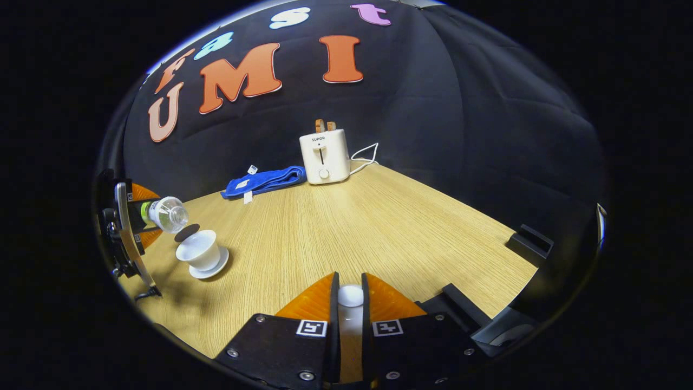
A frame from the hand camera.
[request] What's the additional depth of the surface at column 222, row 226 compared with the surface at column 232, row 275, in inches?
[reply] 6.3
[request] Please determine whether the surface at column 435, row 107 is closer to the camera than the surface at column 214, row 254. Return a boolean.
[reply] false
[request] Could you work out the distance between the surface at column 222, row 226 and the surface at column 379, row 160, in inches?
[reply] 29.7
[request] How much extra distance from the camera does the surface at column 379, row 160 have compared with the surface at column 284, row 277, in inches?
[reply] 25.6
[request] Tell me the distance from the camera to the surface at column 292, row 177. I need it in inches.
[reply] 22.2
